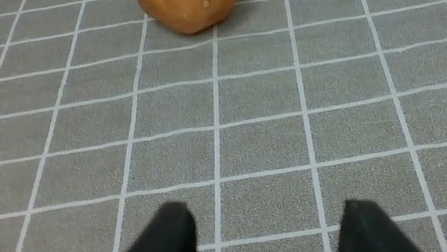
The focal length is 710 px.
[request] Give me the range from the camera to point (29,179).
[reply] 36.1 cm.
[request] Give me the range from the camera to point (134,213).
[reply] 32.9 cm.
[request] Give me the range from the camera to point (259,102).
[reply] 36.5 cm.
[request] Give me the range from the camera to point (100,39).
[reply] 44.0 cm.
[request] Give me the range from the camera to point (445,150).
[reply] 31.7 cm.
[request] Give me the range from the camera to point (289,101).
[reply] 36.2 cm.
